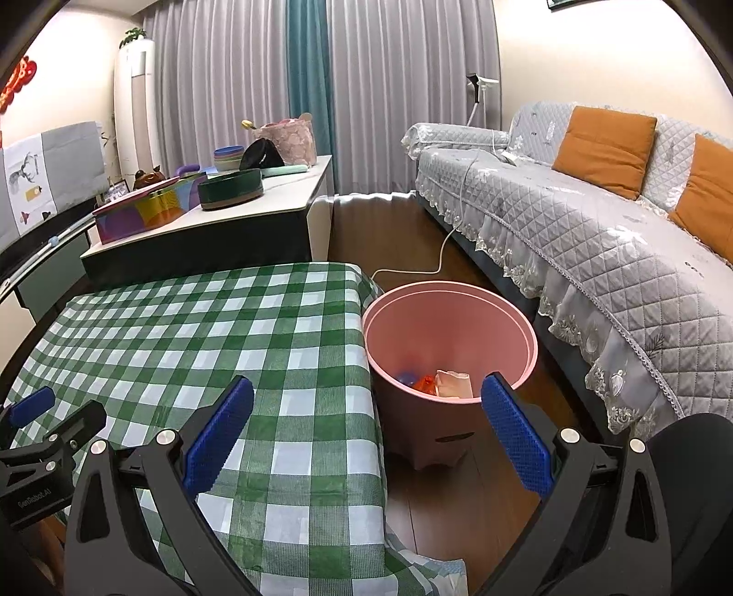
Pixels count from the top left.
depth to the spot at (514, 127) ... 1.45 m
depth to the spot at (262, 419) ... 0.22 m
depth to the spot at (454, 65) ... 1.60 m
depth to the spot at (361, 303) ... 0.44 m
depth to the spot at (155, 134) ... 1.43 m
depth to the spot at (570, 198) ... 0.48 m
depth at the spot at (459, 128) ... 1.49 m
